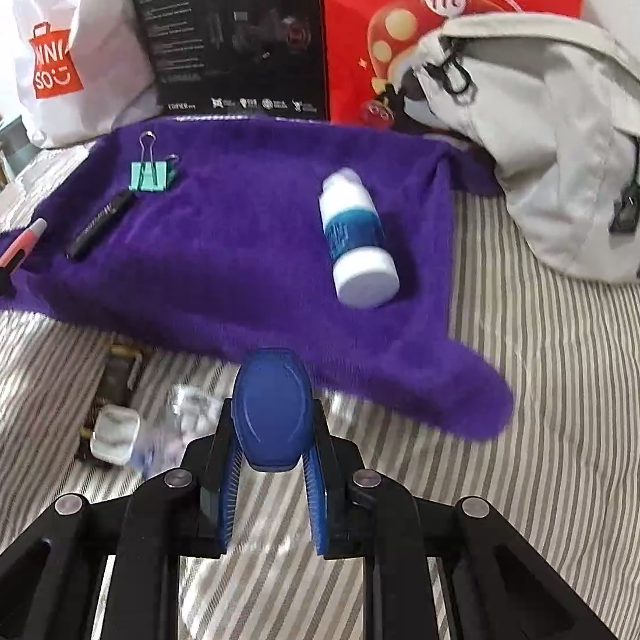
| the white cap @ (367, 280) camera depth | 18.6 cm |
| the white cap @ (367, 280) aperture needed | 3.4 cm |
